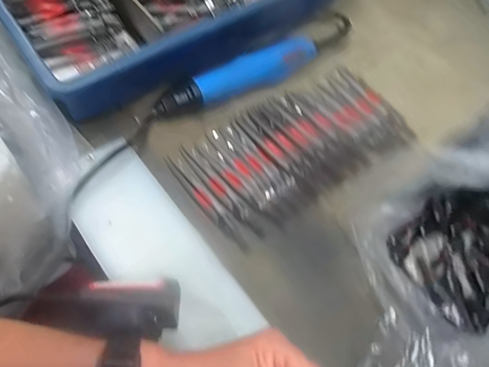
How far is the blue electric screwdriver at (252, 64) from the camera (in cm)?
47.5
